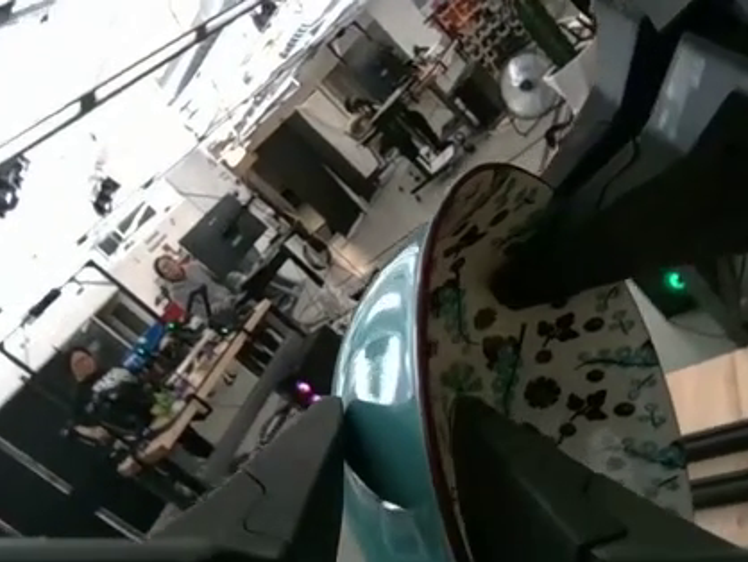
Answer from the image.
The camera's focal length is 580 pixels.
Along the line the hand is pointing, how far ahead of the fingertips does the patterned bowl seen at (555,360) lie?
Around 56 mm
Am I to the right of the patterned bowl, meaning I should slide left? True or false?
False
